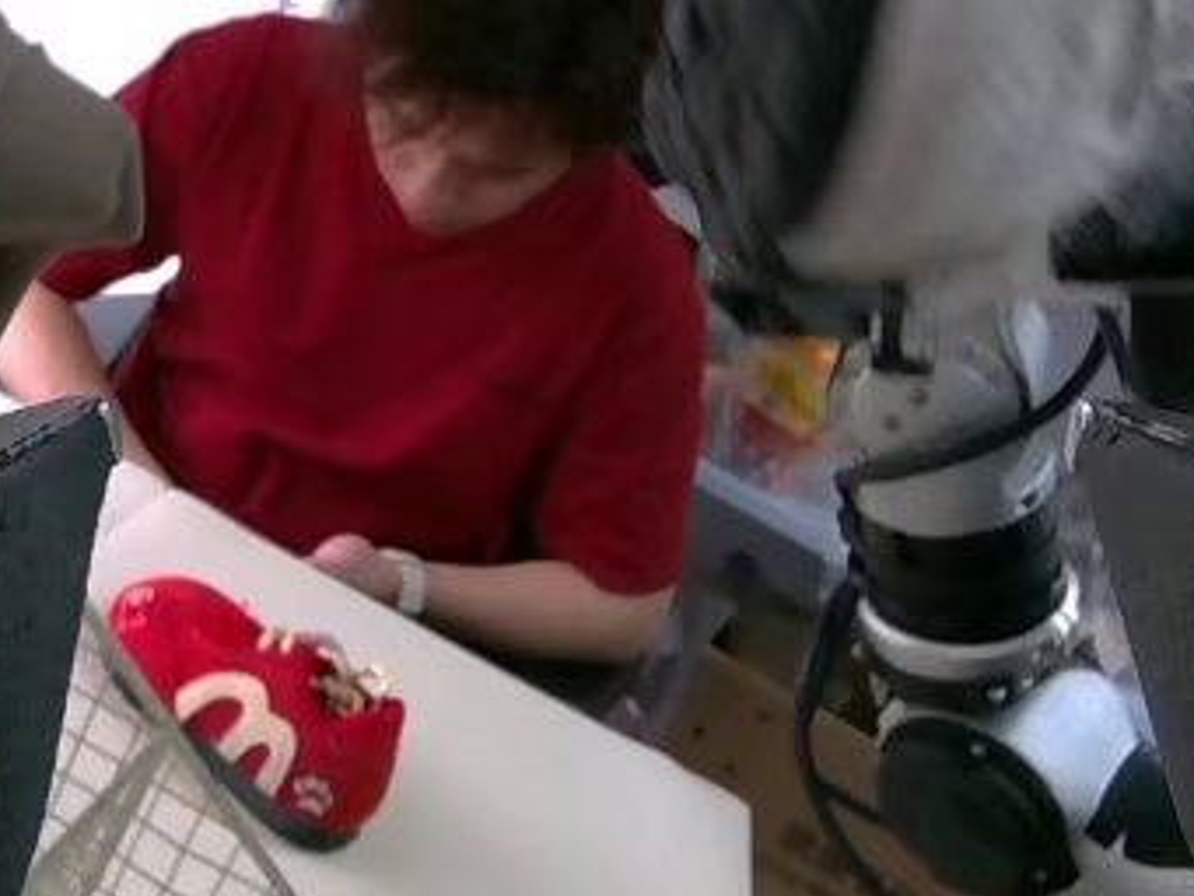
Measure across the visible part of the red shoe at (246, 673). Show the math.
Actual size ≈ 14.5 cm
Edge pixels: (150, 577), (376, 803)
Size in the image = √((376 − 150)² + (803 − 577)²) = 320 px
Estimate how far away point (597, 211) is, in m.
1.017
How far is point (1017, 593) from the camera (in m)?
0.400
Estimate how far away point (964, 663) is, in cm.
41.1
